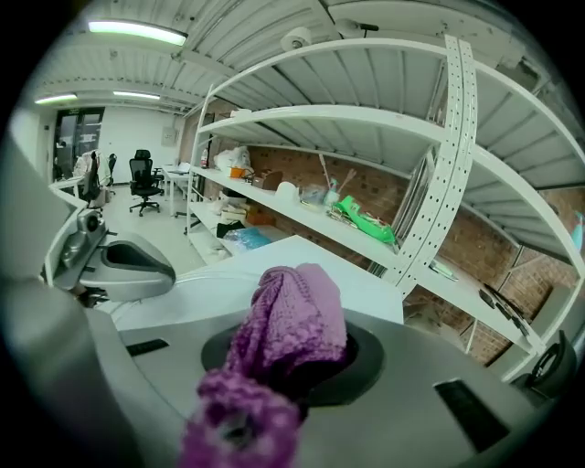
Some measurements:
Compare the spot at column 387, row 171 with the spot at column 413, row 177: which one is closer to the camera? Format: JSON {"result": "spot at column 413, row 177"}
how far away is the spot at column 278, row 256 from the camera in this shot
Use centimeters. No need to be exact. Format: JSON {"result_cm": 27}
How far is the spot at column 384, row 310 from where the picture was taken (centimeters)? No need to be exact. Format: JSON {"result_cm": 19}
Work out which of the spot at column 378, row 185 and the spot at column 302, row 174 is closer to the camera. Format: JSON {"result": "spot at column 378, row 185"}
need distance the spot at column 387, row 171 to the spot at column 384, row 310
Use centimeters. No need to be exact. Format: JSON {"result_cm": 102}
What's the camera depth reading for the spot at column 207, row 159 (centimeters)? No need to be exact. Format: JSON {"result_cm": 128}
